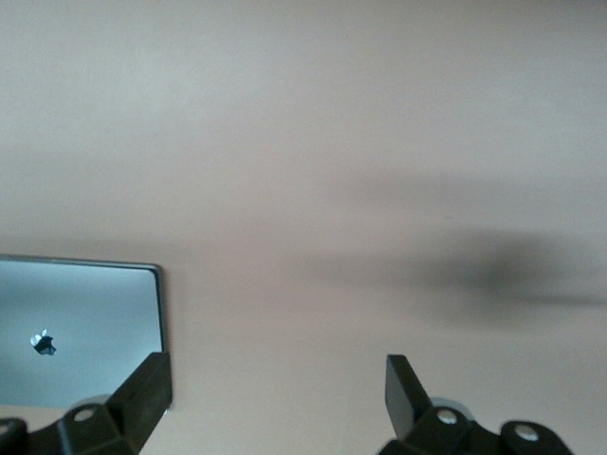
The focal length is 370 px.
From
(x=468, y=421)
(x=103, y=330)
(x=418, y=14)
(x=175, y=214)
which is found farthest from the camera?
(x=103, y=330)

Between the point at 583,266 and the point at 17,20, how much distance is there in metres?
0.665

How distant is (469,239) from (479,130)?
0.120m

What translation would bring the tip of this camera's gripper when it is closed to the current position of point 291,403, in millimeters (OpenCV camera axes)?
(-8, 170, 317)

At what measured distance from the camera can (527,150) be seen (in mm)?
386

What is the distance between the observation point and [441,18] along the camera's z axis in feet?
1.168

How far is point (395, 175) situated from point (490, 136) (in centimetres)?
10.7

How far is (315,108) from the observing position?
38.3 centimetres

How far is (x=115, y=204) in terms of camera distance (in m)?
0.417

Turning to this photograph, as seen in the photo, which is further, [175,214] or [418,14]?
[175,214]

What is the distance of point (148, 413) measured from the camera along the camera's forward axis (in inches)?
5.05

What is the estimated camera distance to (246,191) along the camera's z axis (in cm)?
40.9

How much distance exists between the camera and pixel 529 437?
0.092 m

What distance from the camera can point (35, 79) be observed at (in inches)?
15.14

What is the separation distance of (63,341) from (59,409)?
0.106 m

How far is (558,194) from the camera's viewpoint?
0.397 metres

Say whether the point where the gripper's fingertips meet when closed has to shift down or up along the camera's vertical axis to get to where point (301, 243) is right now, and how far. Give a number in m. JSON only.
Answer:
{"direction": "up", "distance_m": 0.044}

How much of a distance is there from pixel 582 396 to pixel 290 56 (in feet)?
1.782

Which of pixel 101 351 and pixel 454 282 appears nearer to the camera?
pixel 454 282

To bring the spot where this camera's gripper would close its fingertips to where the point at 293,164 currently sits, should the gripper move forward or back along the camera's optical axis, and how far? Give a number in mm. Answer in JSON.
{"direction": "forward", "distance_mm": 235}

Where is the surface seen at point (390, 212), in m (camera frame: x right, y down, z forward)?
(0.094, -0.018, 0.409)

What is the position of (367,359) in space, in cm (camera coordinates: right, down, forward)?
(7.7, 16.4, 46.0)

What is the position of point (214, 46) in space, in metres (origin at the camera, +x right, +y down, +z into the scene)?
(-0.092, -0.185, 0.370)

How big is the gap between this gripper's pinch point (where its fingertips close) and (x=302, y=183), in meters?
0.264

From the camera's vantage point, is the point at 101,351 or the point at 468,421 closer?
the point at 468,421

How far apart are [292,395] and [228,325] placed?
12.8 centimetres

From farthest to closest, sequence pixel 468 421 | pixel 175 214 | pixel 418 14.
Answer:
pixel 175 214, pixel 418 14, pixel 468 421
